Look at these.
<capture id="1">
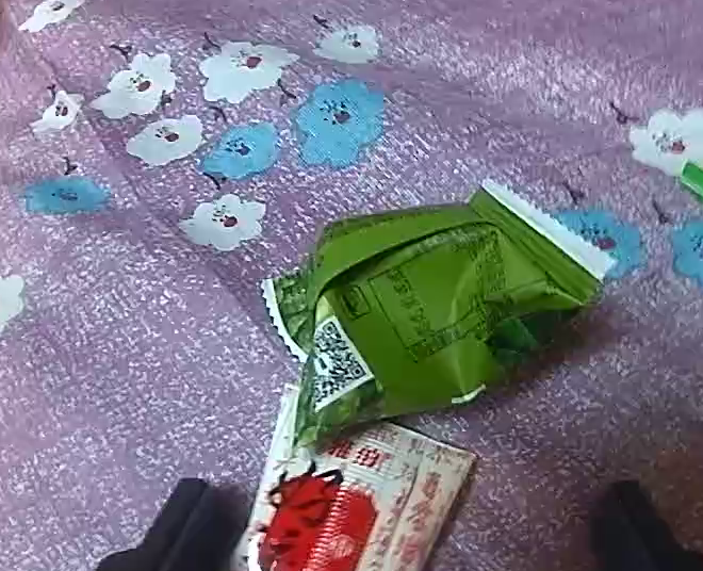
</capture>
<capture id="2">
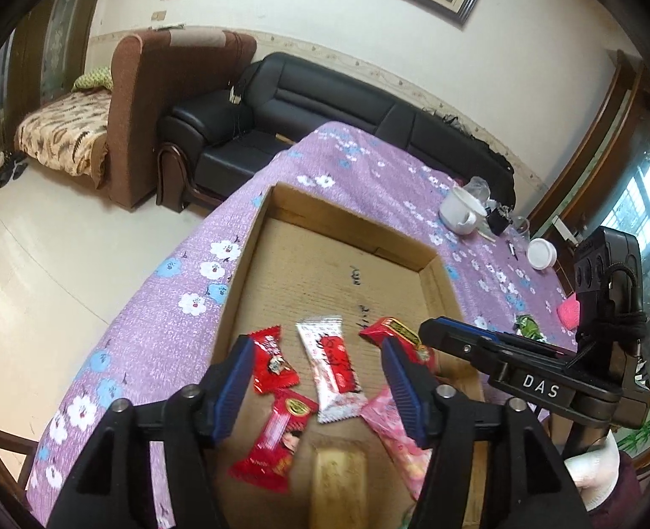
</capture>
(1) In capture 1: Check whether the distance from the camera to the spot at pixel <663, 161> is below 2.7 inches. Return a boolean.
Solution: False
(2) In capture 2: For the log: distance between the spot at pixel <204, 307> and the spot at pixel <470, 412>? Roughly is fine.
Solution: 7 inches.
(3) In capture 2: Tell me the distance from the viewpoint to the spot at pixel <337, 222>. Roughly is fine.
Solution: 10 inches.
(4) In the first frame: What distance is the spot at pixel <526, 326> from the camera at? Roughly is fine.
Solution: 4 inches.
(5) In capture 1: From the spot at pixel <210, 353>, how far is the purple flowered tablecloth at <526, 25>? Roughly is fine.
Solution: 5 inches.
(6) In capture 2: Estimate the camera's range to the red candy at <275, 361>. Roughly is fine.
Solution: 6 inches.
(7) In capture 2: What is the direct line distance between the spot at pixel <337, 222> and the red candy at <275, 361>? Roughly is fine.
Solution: 6 inches.
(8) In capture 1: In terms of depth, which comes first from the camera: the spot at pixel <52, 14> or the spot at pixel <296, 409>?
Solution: The spot at pixel <296, 409>.
